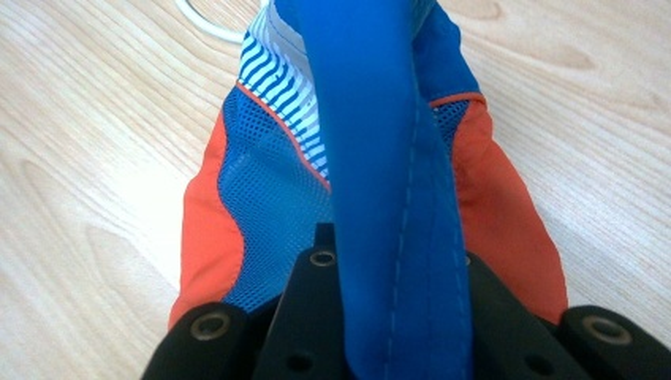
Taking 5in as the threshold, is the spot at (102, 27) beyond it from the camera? Yes
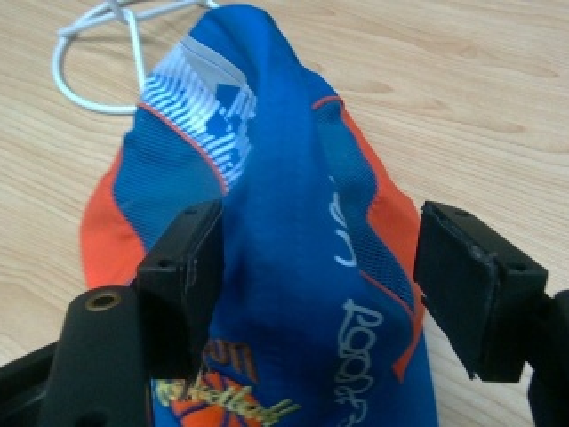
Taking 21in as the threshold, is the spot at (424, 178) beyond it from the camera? No
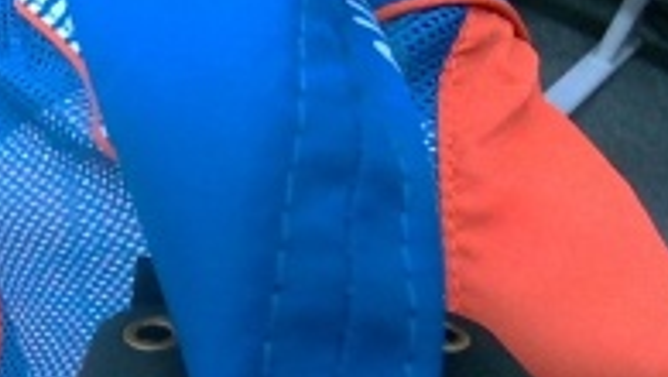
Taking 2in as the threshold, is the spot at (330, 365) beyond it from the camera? Yes
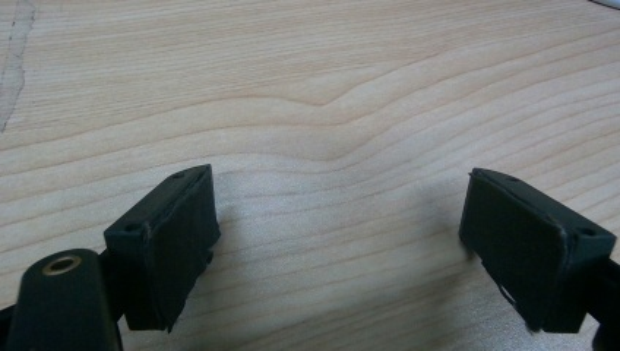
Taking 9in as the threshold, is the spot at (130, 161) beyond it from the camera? No
